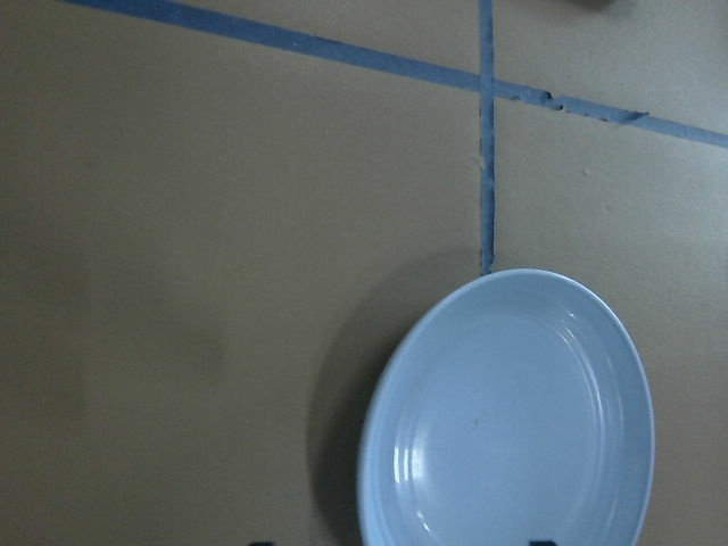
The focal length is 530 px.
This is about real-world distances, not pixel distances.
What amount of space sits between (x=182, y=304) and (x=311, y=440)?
0.284ft

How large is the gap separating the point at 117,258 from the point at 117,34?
9.1 centimetres

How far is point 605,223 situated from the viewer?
1.122ft

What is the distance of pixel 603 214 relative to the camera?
0.342m

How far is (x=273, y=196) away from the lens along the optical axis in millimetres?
242

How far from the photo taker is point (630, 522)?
0.315 meters

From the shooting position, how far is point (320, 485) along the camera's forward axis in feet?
0.815

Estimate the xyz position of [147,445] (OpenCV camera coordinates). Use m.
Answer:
(-0.088, 0.069, 0.215)

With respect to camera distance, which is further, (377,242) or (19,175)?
(377,242)

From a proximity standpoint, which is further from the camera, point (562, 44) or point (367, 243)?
point (562, 44)

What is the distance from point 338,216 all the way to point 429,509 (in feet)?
0.504

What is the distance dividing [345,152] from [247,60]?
0.060m

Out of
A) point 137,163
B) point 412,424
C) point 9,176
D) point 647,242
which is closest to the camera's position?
point 9,176

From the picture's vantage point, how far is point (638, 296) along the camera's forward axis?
14.00 inches

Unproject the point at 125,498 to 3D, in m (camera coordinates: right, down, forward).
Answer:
(-0.095, 0.089, 0.210)

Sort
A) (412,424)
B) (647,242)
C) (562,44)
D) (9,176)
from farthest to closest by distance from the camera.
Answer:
(647,242), (562,44), (412,424), (9,176)

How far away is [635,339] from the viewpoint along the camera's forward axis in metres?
0.353

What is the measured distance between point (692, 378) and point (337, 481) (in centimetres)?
28.0

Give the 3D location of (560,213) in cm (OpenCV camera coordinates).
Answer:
(12.0, -3.8, 32.4)

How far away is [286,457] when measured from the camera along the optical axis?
24.1 centimetres

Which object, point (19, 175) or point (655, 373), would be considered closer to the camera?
point (19, 175)

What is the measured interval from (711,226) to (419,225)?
259mm

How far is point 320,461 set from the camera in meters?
0.249
